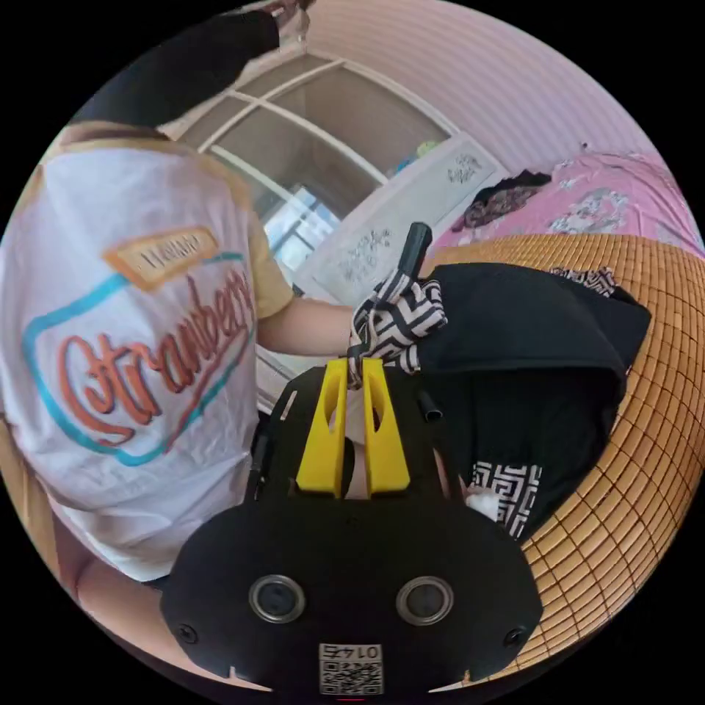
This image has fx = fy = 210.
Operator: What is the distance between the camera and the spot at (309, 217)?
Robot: About 47.7 inches.
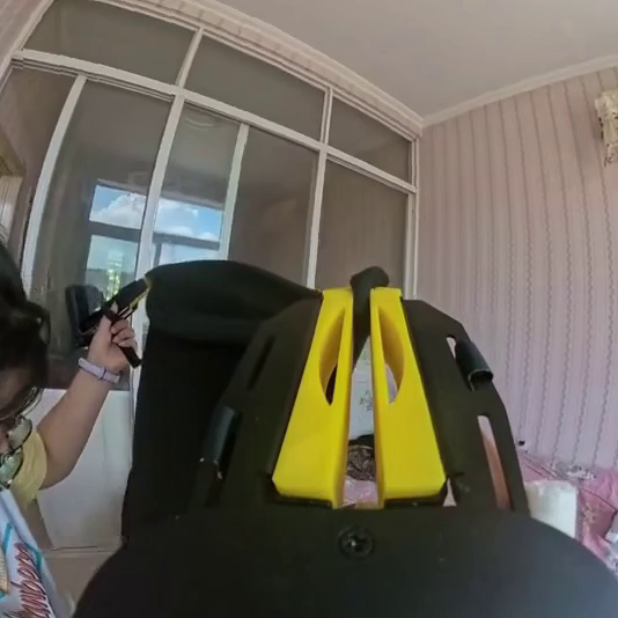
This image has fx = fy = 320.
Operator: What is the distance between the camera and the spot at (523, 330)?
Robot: About 69.7 inches.
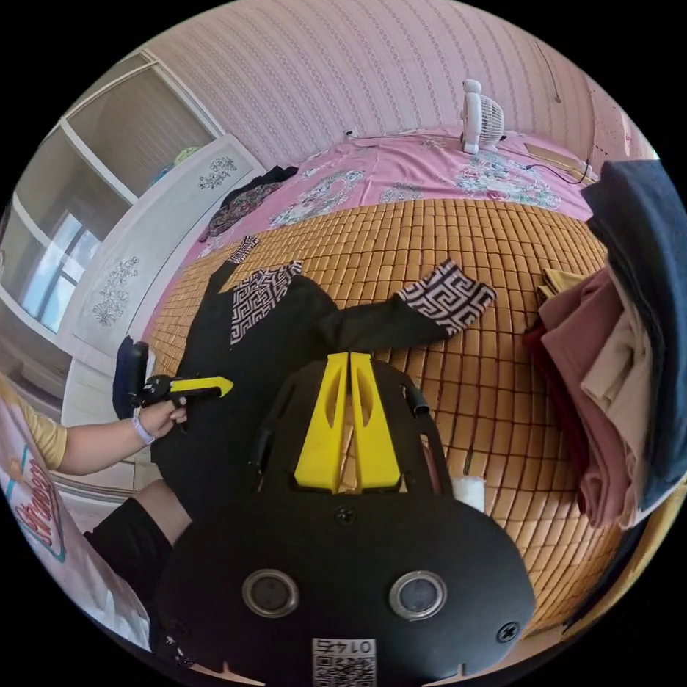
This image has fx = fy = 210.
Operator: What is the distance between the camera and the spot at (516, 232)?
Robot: About 11.2 inches.
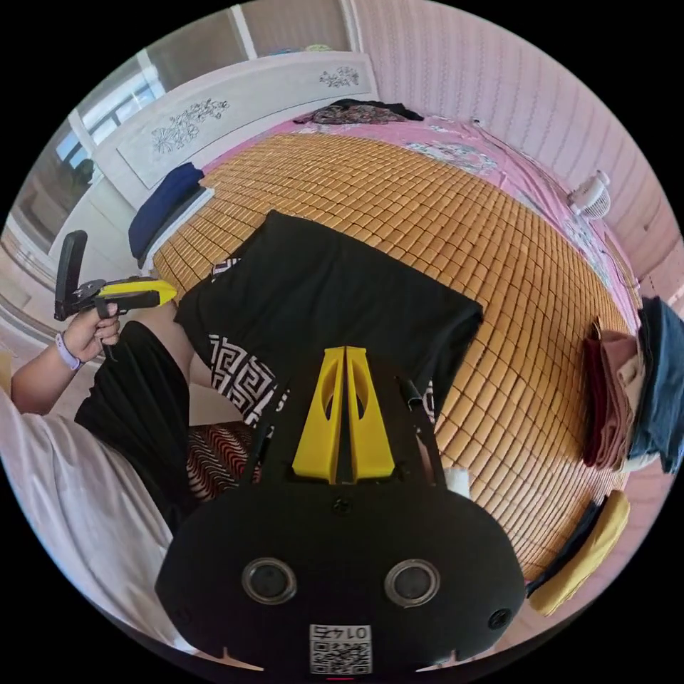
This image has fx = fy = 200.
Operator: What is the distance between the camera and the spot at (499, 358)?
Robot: About 9.9 inches.
